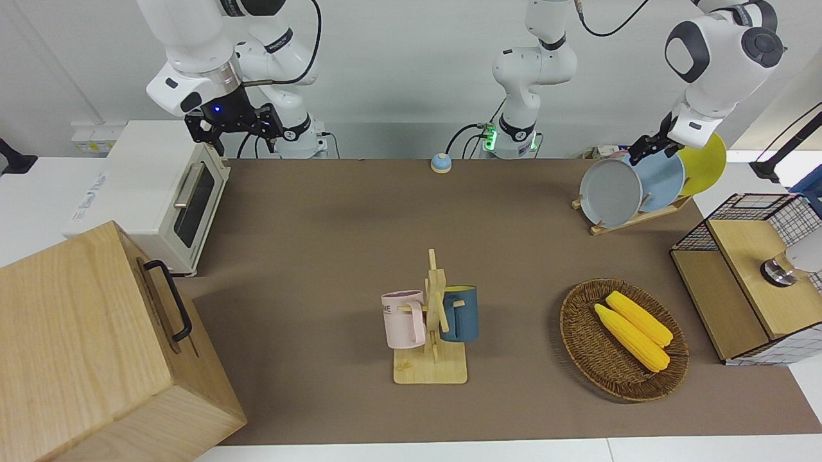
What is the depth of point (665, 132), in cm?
83.0
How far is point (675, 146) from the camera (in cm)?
92.0
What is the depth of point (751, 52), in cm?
62.7
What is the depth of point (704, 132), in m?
0.745
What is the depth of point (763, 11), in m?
0.692
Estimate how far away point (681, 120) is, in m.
0.755
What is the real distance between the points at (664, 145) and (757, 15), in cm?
26.3
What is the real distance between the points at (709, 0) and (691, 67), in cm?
18.2
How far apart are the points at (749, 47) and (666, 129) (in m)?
0.214
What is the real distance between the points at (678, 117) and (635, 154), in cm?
14.4
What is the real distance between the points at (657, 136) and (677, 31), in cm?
21.5
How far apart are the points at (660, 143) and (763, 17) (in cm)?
26.0
